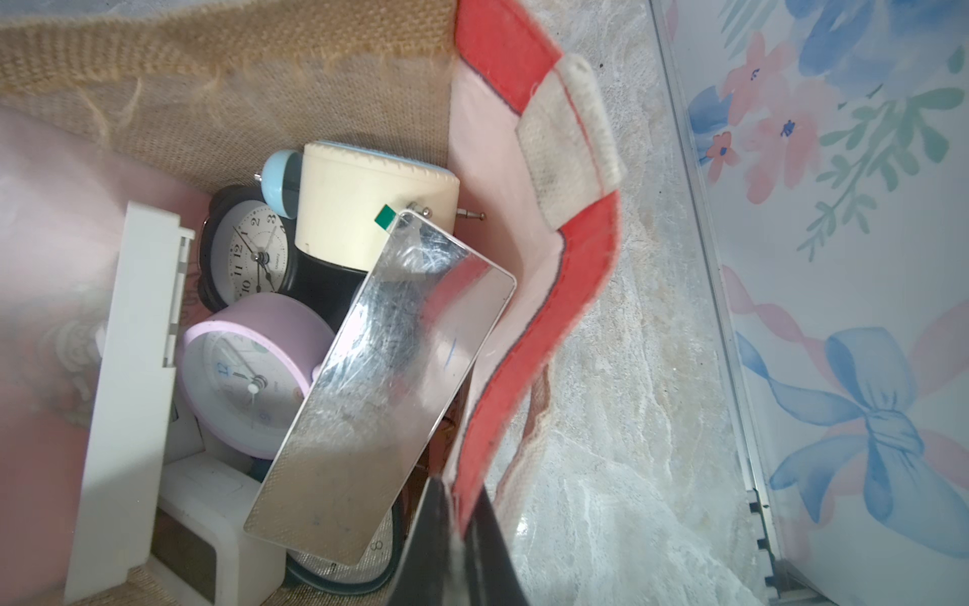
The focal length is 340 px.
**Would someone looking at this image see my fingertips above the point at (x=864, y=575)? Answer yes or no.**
yes

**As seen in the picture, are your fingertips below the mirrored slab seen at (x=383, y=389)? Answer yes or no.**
yes

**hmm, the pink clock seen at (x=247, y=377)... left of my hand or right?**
left

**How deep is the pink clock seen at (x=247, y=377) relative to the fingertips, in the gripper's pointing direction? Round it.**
9 cm

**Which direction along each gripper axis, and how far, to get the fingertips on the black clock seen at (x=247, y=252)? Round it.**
15 cm to the left, 1 cm up, 16 cm forward

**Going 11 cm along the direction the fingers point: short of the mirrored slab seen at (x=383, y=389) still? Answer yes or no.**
no

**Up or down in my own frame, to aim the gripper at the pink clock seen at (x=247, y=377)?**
down

